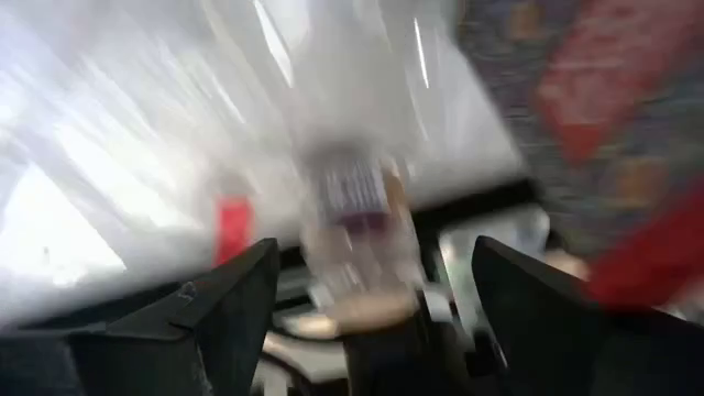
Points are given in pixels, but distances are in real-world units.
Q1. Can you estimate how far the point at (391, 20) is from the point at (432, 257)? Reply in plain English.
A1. About 118 mm apart.

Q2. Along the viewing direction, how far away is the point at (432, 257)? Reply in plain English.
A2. 179 mm or so.

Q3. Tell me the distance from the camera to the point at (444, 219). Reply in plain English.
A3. I'd say 173 mm.

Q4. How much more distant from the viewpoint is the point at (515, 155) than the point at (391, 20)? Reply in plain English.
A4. Roughly 58 mm.

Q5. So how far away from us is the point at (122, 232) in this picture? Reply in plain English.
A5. The camera is 159 mm from the point at (122, 232).

